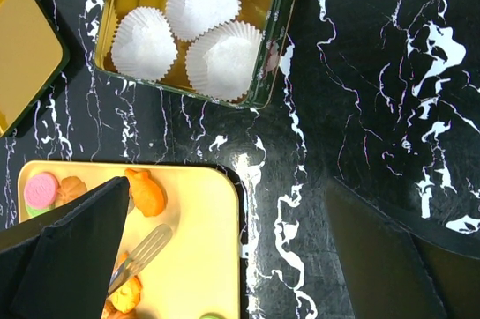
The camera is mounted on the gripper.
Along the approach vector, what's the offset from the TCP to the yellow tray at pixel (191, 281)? 39 millimetres
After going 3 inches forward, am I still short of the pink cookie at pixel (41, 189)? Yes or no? yes
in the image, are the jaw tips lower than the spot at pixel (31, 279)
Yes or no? no
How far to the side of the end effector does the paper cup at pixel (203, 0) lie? left: 21 millimetres
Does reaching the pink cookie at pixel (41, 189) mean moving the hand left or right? left
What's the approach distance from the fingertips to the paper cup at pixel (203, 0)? 216 millimetres
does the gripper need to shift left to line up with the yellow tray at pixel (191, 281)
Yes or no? yes
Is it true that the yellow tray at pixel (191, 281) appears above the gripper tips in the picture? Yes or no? no
